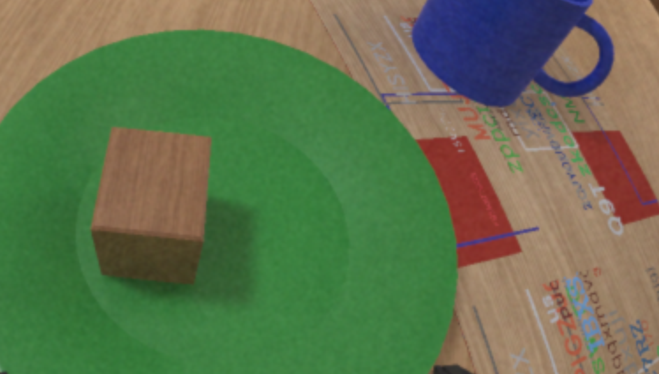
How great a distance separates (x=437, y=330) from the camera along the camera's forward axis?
18.1 cm

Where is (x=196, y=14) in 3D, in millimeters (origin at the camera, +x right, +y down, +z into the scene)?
(-72, -100, 265)

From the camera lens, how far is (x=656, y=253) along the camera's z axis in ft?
0.963

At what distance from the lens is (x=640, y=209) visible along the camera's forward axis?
31.0 cm

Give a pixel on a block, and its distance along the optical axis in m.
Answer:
[152, 205], 0.146 m

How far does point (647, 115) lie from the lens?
39.2cm

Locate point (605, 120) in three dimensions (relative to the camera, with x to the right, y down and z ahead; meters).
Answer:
(0.219, -0.056, 0.351)

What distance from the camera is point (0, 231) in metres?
0.150

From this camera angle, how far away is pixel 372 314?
0.188 meters

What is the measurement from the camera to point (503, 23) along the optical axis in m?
0.252

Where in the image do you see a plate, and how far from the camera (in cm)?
(270, 291), 18.5 cm

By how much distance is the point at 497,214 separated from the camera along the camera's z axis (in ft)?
0.831

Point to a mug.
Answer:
[506,16]
